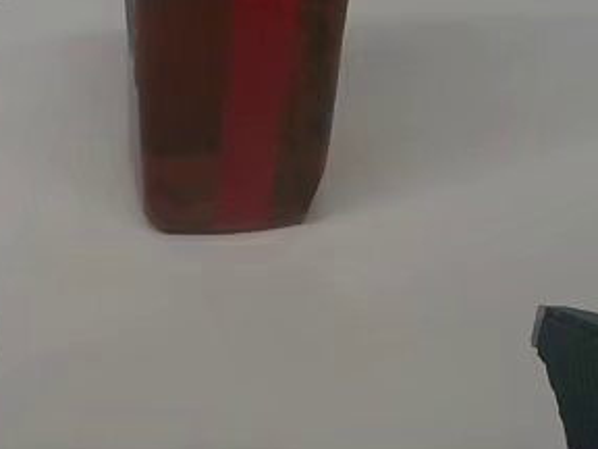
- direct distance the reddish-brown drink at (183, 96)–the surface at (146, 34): 0.014 m
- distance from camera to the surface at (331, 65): 0.169 m
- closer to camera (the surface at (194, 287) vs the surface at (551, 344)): The surface at (551, 344)
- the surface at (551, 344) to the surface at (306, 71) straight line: 0.082 m
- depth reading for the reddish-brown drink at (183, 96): 0.163 m
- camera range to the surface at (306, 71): 0.166 m
